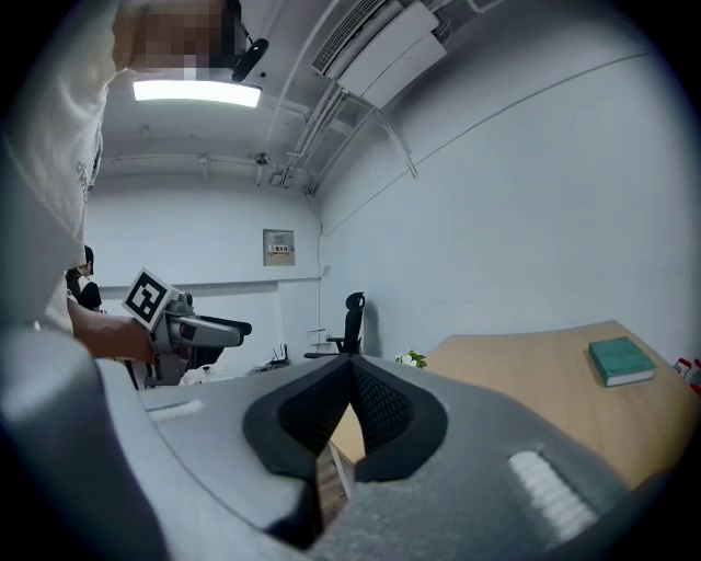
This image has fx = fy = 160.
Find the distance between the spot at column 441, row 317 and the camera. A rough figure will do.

It's 43 inches away.

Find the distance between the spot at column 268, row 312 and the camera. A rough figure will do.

It's 82 inches away.

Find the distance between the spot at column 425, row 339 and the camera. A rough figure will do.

It's 48 inches away.

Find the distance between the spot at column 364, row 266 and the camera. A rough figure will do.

It's 70 inches away.

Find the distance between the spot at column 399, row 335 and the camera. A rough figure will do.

It's 56 inches away.

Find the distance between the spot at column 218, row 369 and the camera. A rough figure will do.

It's 63 inches away.

